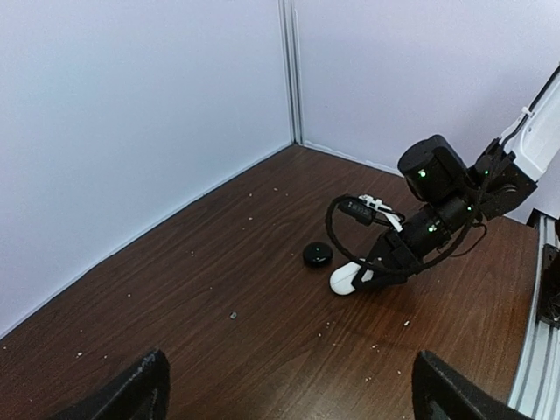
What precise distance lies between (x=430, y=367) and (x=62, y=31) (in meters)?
0.63

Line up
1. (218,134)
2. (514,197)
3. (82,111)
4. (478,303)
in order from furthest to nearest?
(218,134)
(82,111)
(478,303)
(514,197)

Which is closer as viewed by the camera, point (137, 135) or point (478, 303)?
point (478, 303)

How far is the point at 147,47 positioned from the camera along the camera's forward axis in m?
0.47

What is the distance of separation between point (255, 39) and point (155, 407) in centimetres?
78.0

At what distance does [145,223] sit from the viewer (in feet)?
1.99

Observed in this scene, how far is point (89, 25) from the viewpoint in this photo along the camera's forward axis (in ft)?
1.20

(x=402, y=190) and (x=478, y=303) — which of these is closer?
(x=478, y=303)

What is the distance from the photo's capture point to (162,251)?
538 millimetres

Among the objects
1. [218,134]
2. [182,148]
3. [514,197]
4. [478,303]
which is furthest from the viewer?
[218,134]

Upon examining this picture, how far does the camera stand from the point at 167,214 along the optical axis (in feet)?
2.08

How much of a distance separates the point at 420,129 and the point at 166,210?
62.7 centimetres

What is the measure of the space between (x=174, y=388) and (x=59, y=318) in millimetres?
291

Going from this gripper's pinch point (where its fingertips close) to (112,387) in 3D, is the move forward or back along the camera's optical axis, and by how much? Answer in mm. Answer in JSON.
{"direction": "back", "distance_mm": 29}

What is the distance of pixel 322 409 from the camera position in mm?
297

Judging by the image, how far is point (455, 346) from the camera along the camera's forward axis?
333mm

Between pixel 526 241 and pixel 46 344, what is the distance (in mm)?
927

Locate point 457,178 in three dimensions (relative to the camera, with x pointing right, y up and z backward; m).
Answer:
(0.202, 0.048, -0.311)

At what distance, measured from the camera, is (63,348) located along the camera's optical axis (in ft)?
1.20

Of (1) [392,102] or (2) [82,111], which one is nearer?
(2) [82,111]

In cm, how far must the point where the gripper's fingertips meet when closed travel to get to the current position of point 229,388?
29.3

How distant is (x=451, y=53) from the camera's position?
49.0cm

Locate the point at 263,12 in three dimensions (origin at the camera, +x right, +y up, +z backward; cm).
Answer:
(-6.2, 53.8, -63.9)

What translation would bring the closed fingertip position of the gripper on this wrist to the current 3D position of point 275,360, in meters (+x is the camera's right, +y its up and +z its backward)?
(-0.017, -0.132, -0.261)

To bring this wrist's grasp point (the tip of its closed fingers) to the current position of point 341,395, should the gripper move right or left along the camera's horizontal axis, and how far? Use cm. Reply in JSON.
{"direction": "right", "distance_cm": 6.4}

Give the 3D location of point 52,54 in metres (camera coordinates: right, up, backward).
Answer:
(-0.403, 0.282, -0.340)

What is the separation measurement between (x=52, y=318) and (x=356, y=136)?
2.752 feet
